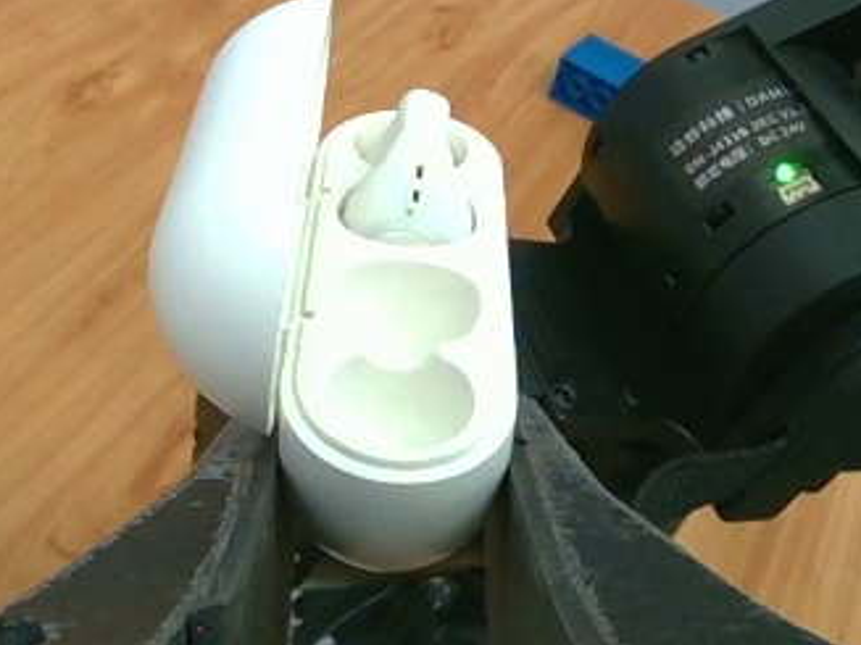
Out of the white charging case at (335,333) and the blue brick at (585,64), closest to the camera is the white charging case.
The white charging case at (335,333) has a width of 5 centimetres.
